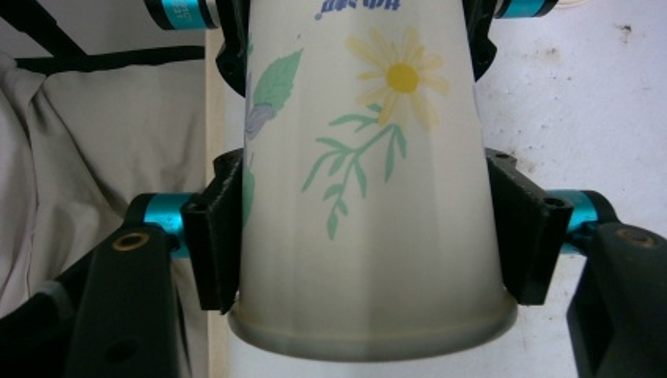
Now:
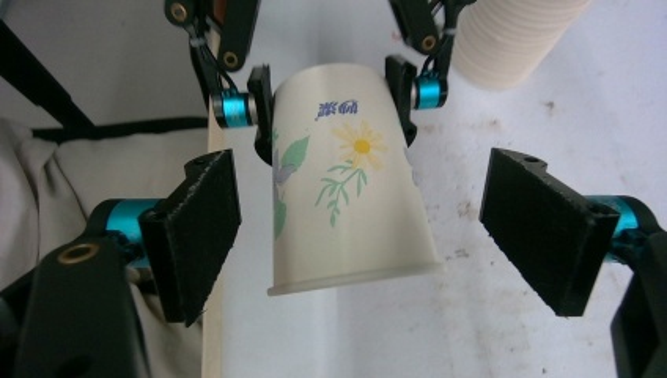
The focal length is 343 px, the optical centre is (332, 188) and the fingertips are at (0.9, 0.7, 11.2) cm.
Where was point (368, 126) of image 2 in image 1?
[418, 39]
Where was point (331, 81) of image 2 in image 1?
out of view
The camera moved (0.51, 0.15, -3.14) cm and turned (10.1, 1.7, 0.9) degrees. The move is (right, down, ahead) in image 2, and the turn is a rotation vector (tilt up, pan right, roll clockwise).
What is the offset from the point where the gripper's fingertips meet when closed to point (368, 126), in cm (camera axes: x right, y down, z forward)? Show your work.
Match in image 1: (418, 39)
Lens distortion: small
With the camera's turn undone = (418, 39) rotated by (-10.1, -1.7, -0.9) degrees = (401, 106)
Parallax in x = 401 − 368 = 33 px
Pixels from centre = 401 − 332 = 69 px
Depth = (focal length × move right − pixels from centre × move ahead) ÷ parallax = (343 × 0.51 − 69 × (-3.14)) ÷ 33 = (174.93 − (-216.66)) ÷ 33 = 391.59 ÷ 33 = 11.9 cm
Right of the camera = (x − centre x) × depth ÷ focal length = (368 − 332) × 11.9 ÷ 343 = 1.2 cm
Down from the camera = (y − centre y) × depth ÷ focal length = (126 − 188) × 11.9 ÷ 343 = -2.2 cm
Offset = (right, down, depth) − fingertips = (1.2, -2.2, 11.9) − (0.9, 0.7, 11.2) = (0.3, -2.9, 0.7) cm
Between the fingers? no
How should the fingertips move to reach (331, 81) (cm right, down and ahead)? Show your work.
Match in image 1: out of view, so can't triangulate
Depth by eye ≈ 12.3 cm
Right of the camera = (x − centre x) × depth ÷ focal length = (331 − 332) × 12.3 ÷ 343 = 0.0 cm
Down from the camera = (y − centre y) × depth ÷ focal length = (81 − 188) × 12.3 ÷ 343 = -3.8 cm
Offset = (right, down, depth) − fingertips = (0.0, -3.8, 12.3) − (0.9, 0.7, 11.2) = (-0.9, -4.5, 1.1) cm
Between the fingers? no
